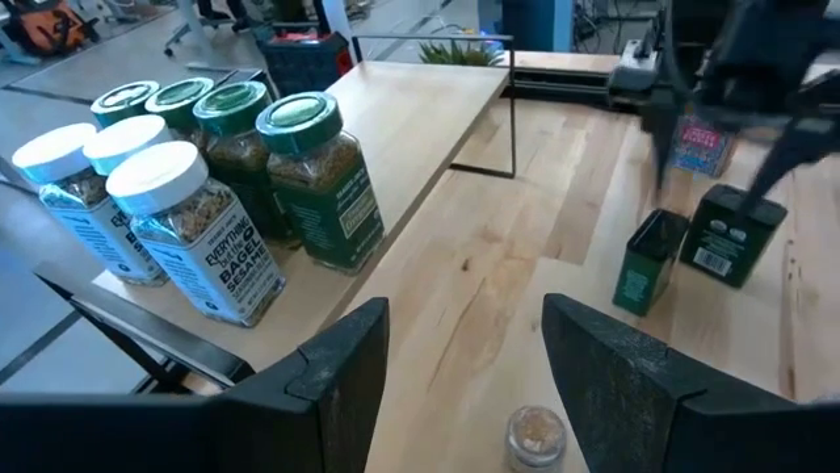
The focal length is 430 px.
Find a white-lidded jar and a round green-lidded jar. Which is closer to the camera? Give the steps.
White-lidded jar: pixel (197, 231), depth ~ 21.1 cm
Round green-lidded jar: pixel (118, 105), depth ~ 26.7 cm
Compare the depths: 21.1 < 26.7
Closer to the camera: white-lidded jar
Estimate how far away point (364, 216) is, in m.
0.267
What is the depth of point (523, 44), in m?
2.355
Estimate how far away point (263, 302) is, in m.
0.265
